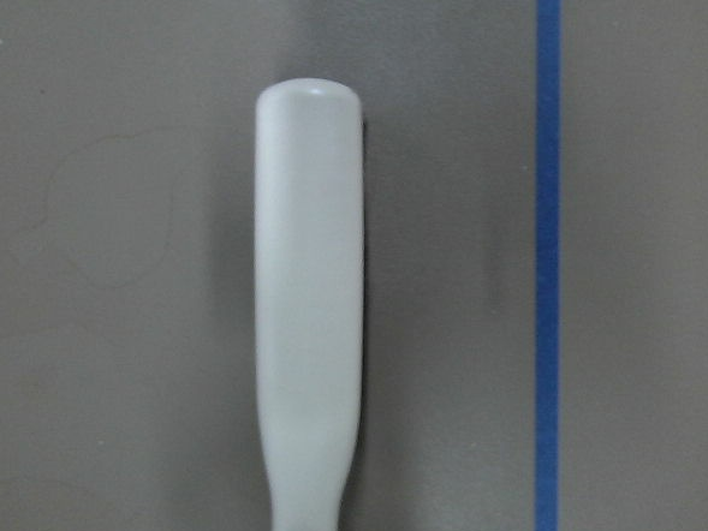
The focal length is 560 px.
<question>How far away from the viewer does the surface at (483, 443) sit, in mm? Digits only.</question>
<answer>245</answer>
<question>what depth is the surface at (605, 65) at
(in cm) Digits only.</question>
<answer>23.4</answer>
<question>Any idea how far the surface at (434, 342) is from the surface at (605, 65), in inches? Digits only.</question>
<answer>5.4</answer>
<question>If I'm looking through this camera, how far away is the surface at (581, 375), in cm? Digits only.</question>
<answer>24.1</answer>
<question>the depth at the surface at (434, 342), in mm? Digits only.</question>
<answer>244</answer>
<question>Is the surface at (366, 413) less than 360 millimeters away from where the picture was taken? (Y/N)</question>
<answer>Y</answer>
